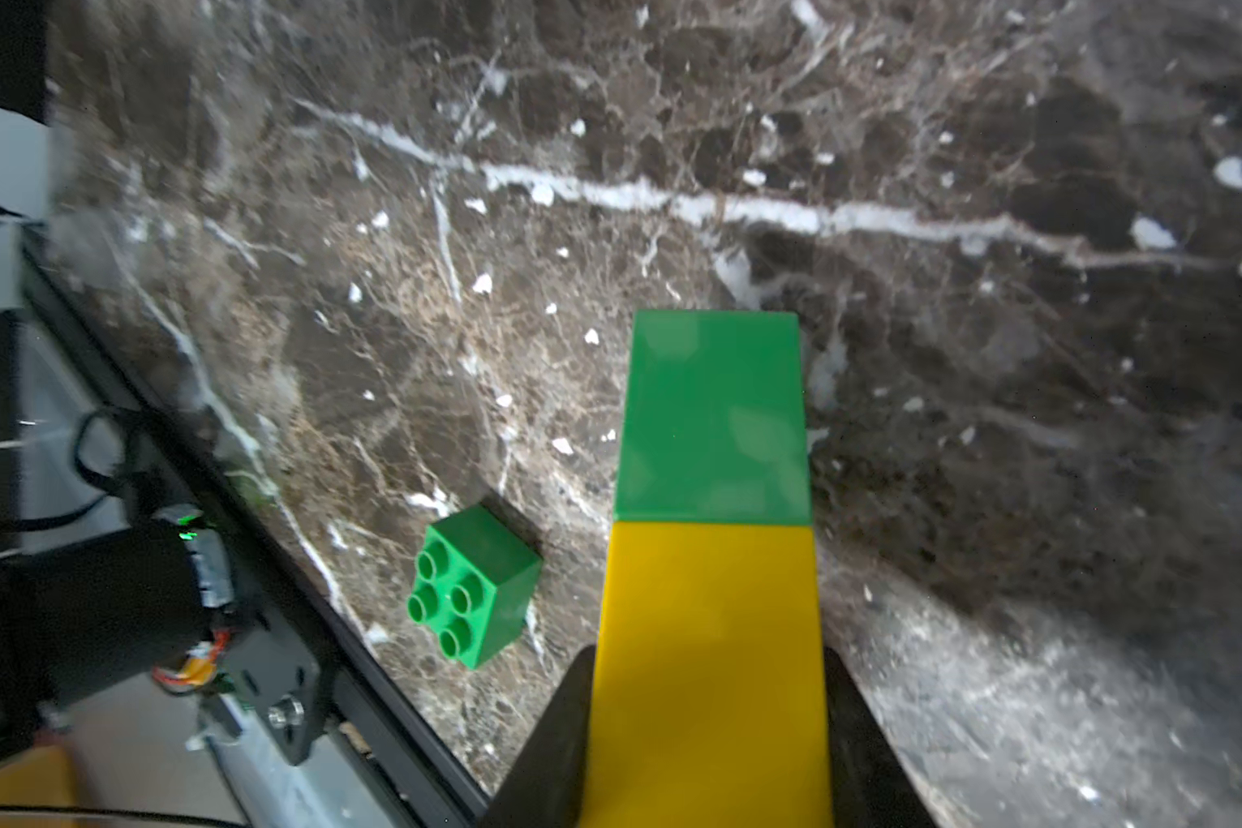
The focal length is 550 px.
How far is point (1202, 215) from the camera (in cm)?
9.3
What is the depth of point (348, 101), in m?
0.196
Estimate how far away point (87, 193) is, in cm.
31.5
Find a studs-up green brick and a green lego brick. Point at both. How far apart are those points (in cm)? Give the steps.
Studs-up green brick: at (474, 582), depth ≈ 16.2 cm
Green lego brick: at (712, 451), depth ≈ 9.2 cm
Gap across the image ≈ 8.4 cm
Depth gap = 16.2 - 9.2 = 7.0 cm
Distance = sqrt(gap across the image^2 + depth gap^2) = sqrt(8.4^2 + 7.0^2) = 10.9 cm
